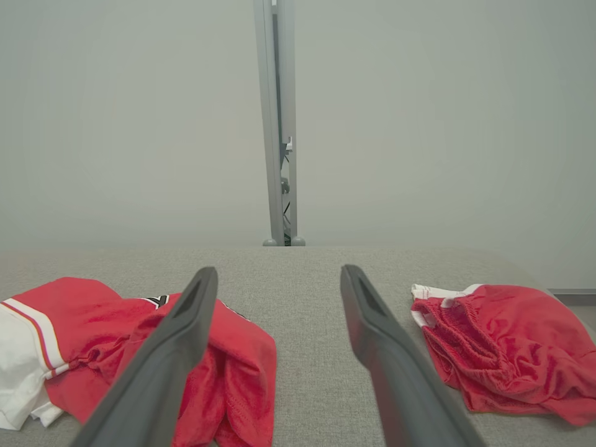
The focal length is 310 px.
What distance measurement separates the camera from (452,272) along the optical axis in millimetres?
451

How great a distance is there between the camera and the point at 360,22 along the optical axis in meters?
0.641

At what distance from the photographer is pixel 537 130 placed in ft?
2.322

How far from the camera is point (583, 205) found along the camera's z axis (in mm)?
769

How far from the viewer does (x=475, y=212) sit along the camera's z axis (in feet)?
2.588

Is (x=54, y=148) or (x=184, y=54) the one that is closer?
(x=184, y=54)

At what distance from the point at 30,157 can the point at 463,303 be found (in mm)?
963

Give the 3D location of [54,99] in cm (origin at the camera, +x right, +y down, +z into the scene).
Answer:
(-56.1, -28.9, 67.7)

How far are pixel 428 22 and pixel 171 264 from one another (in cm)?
66.5

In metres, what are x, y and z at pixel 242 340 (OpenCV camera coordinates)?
(-0.044, 0.092, 0.231)

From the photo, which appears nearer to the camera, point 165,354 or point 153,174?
point 165,354

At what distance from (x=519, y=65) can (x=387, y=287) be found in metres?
0.581

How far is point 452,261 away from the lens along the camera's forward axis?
19.00 inches

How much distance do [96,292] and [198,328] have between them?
31.4 cm

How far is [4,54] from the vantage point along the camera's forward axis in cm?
63.4

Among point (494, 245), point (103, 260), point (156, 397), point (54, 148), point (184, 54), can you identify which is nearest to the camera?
point (156, 397)

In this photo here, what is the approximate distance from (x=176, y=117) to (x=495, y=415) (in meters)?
0.753

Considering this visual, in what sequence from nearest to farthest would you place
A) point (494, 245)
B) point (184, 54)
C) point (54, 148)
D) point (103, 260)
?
point (103, 260)
point (184, 54)
point (54, 148)
point (494, 245)

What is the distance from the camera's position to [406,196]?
2.558ft

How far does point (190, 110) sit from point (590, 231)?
3.329ft

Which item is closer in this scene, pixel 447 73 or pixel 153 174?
pixel 447 73

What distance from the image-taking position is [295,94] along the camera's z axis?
0.697 m

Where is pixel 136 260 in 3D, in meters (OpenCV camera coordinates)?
(-0.269, 0.061, 0.486)
